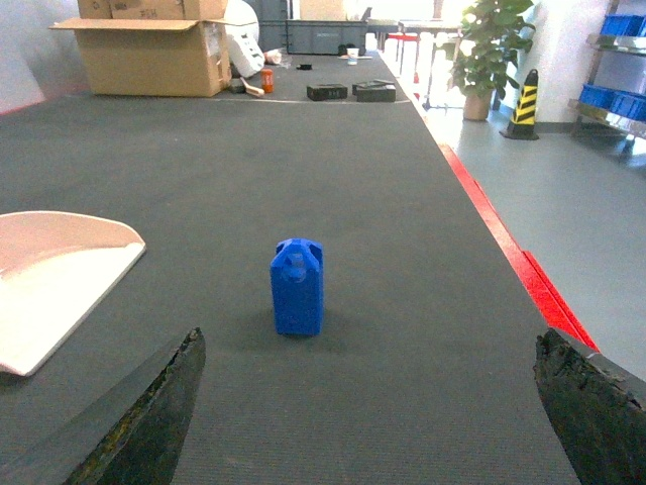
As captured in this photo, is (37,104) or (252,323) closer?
(252,323)

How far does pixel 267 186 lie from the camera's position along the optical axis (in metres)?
0.746

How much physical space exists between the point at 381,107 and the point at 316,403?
1.159m

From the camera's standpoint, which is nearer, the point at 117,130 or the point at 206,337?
the point at 206,337

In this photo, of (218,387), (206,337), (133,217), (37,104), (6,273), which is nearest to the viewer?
(218,387)

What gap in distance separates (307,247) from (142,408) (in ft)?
0.975

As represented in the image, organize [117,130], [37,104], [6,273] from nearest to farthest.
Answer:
[6,273] < [117,130] < [37,104]

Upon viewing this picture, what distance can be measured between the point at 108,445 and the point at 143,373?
0.018m

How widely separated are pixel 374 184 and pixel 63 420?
59.5 centimetres

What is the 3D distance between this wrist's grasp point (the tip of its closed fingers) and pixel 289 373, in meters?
0.272

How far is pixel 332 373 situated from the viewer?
35.6 cm

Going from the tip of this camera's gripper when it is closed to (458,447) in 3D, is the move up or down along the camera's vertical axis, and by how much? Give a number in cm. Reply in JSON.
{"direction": "down", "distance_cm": 12.6}

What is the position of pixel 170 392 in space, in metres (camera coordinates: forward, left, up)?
(0.080, 0.031, -0.029)

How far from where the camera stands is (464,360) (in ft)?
1.216

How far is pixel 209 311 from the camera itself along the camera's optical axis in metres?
0.429

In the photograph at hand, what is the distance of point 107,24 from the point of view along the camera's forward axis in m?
1.342

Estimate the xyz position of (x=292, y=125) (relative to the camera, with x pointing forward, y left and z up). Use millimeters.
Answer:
(1111, 98, 341)

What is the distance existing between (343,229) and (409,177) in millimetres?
268

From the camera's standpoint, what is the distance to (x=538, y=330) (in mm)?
406

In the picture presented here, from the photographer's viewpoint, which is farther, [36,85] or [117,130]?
[36,85]

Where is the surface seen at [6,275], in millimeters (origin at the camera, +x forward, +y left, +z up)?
(475, 382, -32)

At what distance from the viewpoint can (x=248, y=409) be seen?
32.3cm

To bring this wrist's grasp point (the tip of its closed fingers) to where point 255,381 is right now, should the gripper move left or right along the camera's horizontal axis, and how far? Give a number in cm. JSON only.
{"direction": "left", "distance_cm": 7.1}

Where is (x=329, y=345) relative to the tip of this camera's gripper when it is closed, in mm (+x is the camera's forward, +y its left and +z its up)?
(283, 7, -70)

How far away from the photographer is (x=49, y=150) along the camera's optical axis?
0.923 metres

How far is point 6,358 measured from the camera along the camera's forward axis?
0.362 m

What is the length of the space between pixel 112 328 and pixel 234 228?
0.235m
